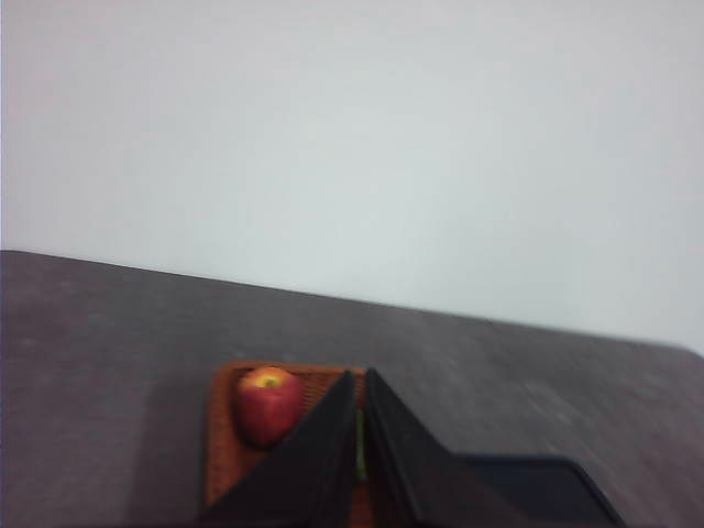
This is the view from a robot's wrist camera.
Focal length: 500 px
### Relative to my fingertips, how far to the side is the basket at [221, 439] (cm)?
Left: 12.2 cm

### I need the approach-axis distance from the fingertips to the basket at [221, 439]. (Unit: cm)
~25.1 cm

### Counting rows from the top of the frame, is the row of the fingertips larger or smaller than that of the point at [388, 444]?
Smaller

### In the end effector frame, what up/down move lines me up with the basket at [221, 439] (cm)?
Down: 22.6 cm

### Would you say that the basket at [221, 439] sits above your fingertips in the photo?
No

